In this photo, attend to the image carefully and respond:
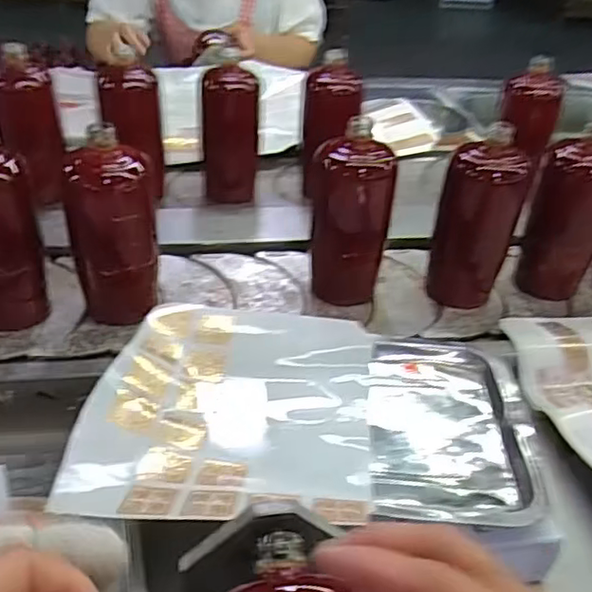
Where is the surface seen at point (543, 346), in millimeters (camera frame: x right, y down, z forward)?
(243, 50, 600)

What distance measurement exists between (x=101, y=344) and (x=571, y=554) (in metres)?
0.45

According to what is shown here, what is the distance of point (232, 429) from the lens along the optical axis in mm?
470

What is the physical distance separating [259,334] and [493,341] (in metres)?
0.24

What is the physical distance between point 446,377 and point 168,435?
9.76 inches

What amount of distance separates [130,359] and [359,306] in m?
0.27

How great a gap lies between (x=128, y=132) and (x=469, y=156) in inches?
16.72

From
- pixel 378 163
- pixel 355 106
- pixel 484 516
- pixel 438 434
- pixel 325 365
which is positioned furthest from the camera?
pixel 355 106

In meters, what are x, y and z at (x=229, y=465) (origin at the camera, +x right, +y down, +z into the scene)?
(-0.049, 0.123, 0.437)

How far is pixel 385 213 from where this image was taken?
24.39 inches

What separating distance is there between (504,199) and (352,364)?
0.23m

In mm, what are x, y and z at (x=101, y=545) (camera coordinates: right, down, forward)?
(-75, 96, 230)

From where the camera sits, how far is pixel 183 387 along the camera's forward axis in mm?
499

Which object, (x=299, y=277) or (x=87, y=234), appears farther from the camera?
(x=299, y=277)

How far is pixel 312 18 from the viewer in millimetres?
1386

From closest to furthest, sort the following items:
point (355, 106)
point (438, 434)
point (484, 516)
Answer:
point (484, 516)
point (438, 434)
point (355, 106)

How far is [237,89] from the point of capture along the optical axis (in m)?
0.79

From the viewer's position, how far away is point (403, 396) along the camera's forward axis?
1.704 feet

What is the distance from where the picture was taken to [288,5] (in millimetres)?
1360

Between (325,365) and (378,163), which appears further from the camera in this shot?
(378,163)

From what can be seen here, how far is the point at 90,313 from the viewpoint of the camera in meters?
0.62

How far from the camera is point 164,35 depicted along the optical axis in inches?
54.69
